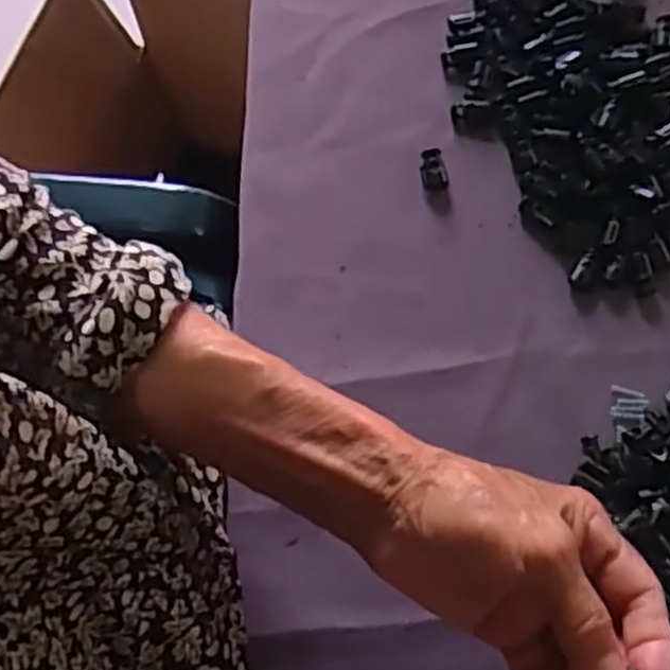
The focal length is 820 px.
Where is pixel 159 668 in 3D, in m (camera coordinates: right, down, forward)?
(-0.067, 0.129, 0.321)

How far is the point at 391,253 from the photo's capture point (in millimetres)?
416

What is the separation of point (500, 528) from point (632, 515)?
0.111m

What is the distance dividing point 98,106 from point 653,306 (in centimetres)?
66.4

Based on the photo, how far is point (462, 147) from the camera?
0.427m

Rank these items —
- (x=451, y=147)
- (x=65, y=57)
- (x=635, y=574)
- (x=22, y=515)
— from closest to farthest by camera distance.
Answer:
(x=22, y=515), (x=635, y=574), (x=451, y=147), (x=65, y=57)

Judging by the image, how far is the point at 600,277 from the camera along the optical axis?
15.56 inches

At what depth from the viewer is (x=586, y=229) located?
0.398 meters

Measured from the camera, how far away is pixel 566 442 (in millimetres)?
373

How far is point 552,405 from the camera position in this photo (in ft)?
1.250

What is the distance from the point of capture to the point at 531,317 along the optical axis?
1.298ft

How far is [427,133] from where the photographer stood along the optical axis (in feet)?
1.413

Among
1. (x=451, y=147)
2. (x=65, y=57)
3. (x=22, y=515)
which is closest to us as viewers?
(x=22, y=515)

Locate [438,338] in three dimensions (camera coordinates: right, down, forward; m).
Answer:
(0.051, 0.002, 0.396)

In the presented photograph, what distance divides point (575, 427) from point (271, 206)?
0.188m

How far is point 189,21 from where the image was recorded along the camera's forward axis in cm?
78.3

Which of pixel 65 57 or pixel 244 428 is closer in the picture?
pixel 244 428

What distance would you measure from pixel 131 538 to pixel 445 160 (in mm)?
240

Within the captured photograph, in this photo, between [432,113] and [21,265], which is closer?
[21,265]

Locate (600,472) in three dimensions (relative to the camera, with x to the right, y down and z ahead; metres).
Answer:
(0.122, 0.063, 0.362)

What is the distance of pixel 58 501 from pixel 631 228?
286 mm

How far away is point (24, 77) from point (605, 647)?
76.4 centimetres

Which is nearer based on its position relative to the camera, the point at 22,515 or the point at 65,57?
the point at 22,515
